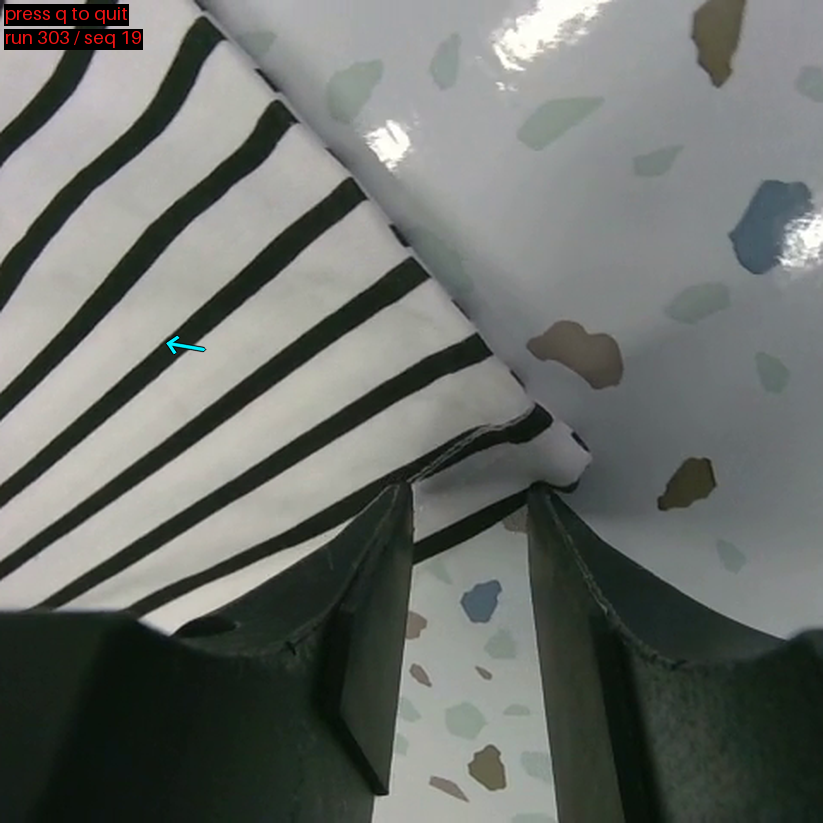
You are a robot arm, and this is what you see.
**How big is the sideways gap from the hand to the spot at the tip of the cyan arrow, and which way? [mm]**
73 left

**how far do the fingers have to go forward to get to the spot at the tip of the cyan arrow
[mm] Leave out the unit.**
38

